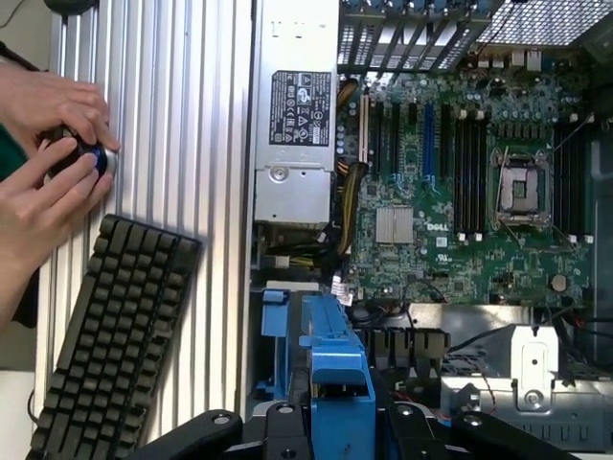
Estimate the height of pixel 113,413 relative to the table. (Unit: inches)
1.6
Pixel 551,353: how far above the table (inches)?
3.1
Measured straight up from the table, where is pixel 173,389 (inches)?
0.0
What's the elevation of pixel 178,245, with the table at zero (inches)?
1.0
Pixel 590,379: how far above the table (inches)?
2.9
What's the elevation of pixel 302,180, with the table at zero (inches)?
6.2
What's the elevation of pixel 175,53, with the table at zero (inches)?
0.0
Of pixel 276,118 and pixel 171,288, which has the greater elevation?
pixel 276,118
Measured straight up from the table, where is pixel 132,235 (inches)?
1.4
